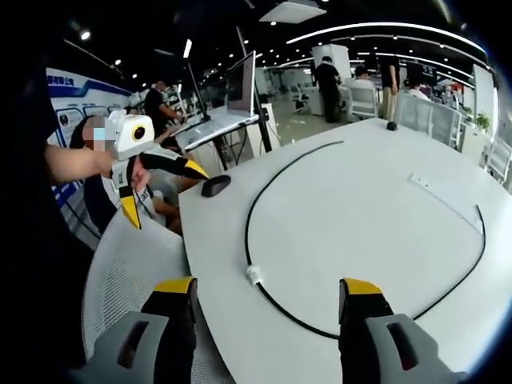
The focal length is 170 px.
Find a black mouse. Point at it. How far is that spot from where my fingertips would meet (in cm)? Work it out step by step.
Where the fingertips would meet: at (267, 276), depth ≈ 12.5 cm
Black mouse: at (215, 184), depth ≈ 46.2 cm
Forward = object depth - fingertip depth = 46.2 - 12.5 = 33.7 cm
Right of the fingertips ≈ -13.6 cm
Down from the fingertips ≈ -10.2 cm
Straight-line distance = √(forward² + right² + down²) = √(33.7² + (-13.6)² + (-10.2)²) = 37.7 cm
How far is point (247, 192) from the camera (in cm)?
44.6
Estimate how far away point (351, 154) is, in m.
0.500
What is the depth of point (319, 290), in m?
0.213
